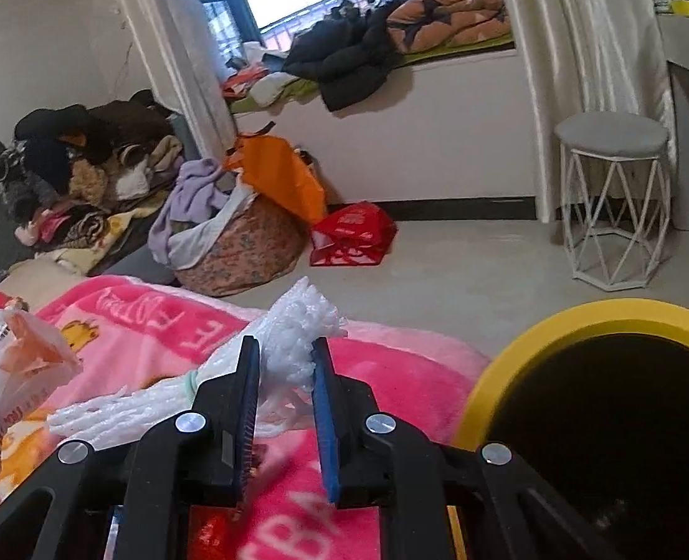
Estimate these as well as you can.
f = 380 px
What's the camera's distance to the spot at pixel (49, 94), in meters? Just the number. 1.703
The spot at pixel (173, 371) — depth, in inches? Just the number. 15.0
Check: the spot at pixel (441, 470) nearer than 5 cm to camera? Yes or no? No.
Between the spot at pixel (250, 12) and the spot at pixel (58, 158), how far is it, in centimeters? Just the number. 163.7
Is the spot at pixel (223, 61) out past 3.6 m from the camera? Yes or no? No.
